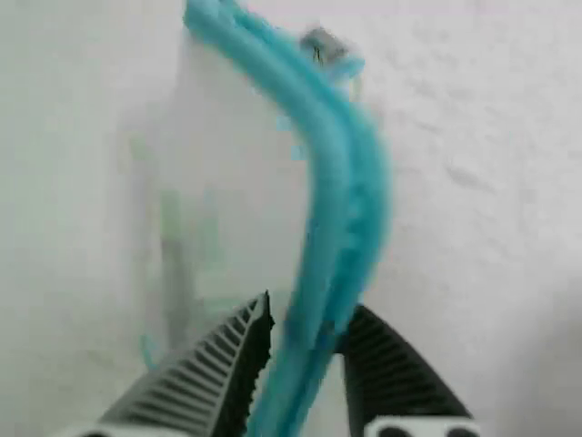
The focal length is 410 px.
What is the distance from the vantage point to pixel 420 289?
261 millimetres

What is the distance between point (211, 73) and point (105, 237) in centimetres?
13.6

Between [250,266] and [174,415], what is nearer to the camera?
[174,415]

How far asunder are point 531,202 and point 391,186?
84 mm

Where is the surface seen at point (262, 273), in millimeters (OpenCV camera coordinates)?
(-14, 27, 200)

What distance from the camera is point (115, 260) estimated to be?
0.270m

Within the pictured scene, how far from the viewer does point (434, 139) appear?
0.262 m

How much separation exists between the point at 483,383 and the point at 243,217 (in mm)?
179

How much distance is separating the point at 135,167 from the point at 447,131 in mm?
203

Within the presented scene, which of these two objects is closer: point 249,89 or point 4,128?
point 249,89

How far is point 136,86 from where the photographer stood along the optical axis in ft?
0.911

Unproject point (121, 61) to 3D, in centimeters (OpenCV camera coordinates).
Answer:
(-11.5, -10.7, 28.0)

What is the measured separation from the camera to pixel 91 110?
0.278m

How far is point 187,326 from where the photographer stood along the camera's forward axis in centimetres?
20.2

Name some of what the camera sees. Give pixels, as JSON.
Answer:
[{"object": "pouch", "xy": [328, 147]}]

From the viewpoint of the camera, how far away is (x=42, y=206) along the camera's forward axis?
27.7 centimetres

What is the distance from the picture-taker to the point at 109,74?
281 mm

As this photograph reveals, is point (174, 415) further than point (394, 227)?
No
